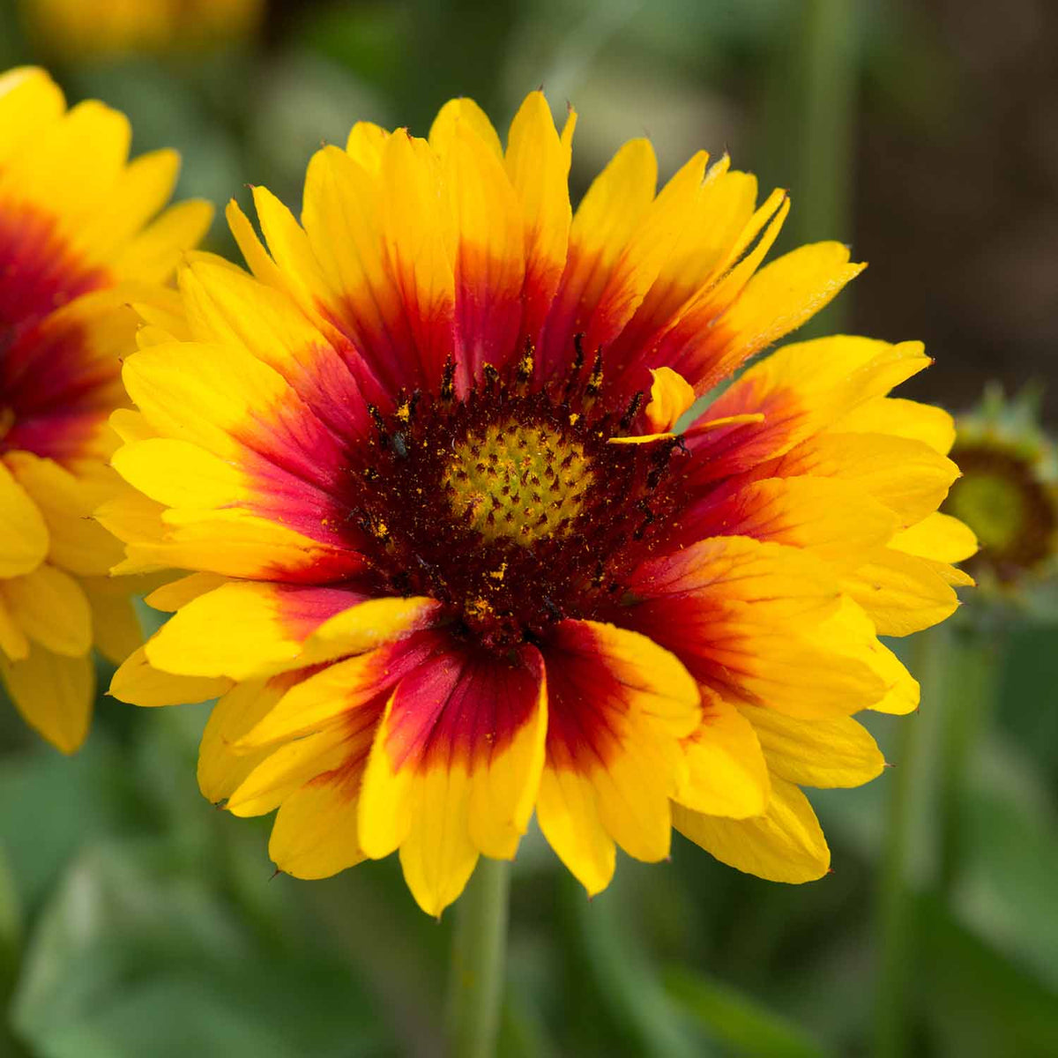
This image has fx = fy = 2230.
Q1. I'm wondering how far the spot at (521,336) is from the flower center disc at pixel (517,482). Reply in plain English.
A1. Straight-line distance, the flower center disc at pixel (517,482) to the spot at (521,336): 0.016 m.

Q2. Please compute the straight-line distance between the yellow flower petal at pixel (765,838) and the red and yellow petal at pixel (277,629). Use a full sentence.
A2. The red and yellow petal at pixel (277,629) lies at a distance from the yellow flower petal at pixel (765,838) of about 0.045 m.

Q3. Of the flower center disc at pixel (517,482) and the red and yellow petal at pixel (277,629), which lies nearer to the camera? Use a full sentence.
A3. In the depth comparison of the flower center disc at pixel (517,482) and the red and yellow petal at pixel (277,629), the closer one is the red and yellow petal.

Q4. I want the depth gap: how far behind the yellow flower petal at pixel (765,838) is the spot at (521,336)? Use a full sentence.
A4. Taking the yellow flower petal at pixel (765,838) as the reference, the spot at (521,336) is farther away by 0.031 m.

